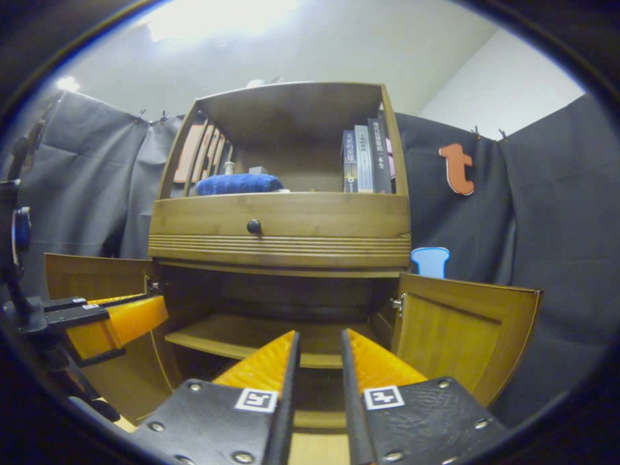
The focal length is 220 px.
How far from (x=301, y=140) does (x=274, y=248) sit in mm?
584

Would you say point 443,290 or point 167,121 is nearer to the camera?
point 443,290

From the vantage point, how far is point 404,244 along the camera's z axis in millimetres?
335

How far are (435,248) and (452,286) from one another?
2.054 ft

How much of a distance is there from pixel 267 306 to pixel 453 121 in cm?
241.3

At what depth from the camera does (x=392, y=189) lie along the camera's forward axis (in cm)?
46.4

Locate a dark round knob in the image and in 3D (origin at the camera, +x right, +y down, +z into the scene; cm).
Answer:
(254, 227), at (-8.9, -1.0, 34.2)

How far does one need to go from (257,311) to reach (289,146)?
0.654m

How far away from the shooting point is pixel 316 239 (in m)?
0.345

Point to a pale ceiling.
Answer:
(304, 39)

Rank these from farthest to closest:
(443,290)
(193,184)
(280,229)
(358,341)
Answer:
(193,184), (280,229), (443,290), (358,341)

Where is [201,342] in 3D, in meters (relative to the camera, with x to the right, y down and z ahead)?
(-0.238, 0.264, 0.371)

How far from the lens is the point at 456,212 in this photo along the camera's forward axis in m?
0.731

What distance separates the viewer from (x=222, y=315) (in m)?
0.550

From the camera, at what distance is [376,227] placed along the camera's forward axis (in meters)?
0.346

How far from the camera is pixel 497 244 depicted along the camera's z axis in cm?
65.4

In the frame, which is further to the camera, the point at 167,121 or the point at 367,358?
the point at 167,121

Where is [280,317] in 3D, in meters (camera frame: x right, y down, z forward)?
(-0.088, 0.275, 0.578)

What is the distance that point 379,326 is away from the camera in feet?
1.471
